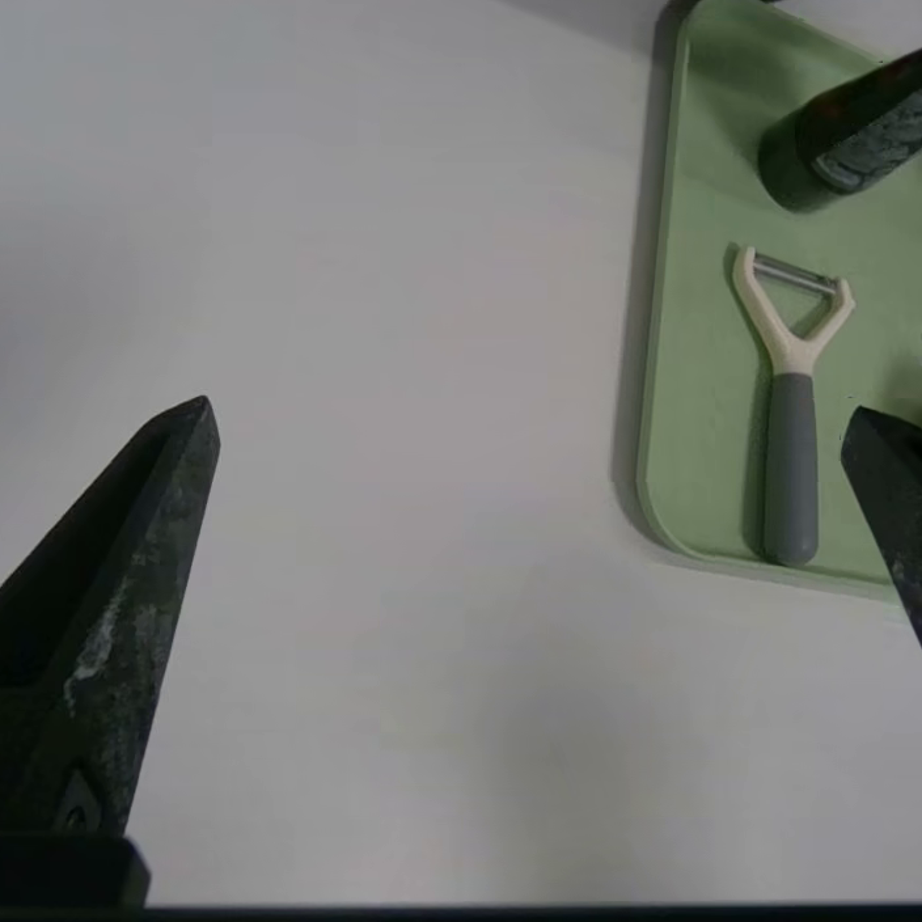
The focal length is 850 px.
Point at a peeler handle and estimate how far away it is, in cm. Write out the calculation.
Location: (792, 428)
Edges: (790, 373), (790, 565)
Apparent size = 565 - 373 = 192 px
True size ≈ 8.4 cm
Depth = focal length * true size / apparent size = 850 * 8.4 / 192 = 37.2 cm
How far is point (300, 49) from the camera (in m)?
0.319
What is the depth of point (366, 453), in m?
0.310
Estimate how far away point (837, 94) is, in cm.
35.4
